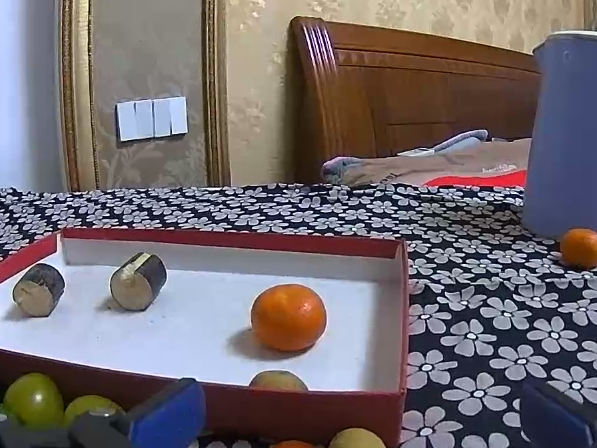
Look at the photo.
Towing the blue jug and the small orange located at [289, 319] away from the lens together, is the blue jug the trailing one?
No

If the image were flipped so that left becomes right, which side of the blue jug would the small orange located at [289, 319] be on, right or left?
Right

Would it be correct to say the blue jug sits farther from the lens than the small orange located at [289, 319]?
Yes

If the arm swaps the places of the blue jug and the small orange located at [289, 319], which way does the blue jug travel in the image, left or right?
Left

